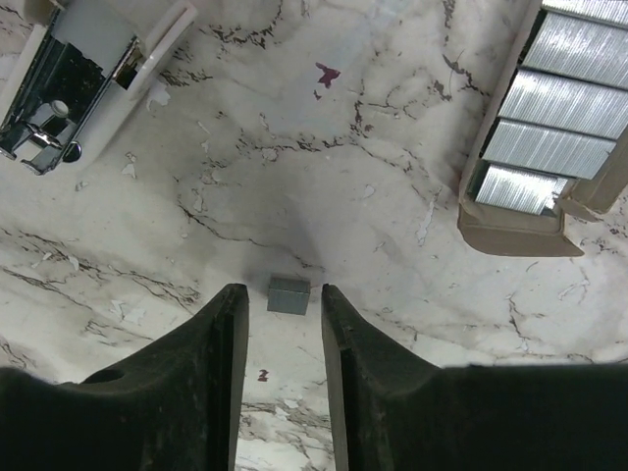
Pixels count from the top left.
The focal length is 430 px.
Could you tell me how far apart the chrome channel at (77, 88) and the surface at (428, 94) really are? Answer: 89mm
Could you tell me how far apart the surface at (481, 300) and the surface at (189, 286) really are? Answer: 111mm
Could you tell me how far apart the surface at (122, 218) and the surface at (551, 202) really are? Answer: 138mm
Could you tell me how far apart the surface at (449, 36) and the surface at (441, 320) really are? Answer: 107mm
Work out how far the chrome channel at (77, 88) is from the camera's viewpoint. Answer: 98mm
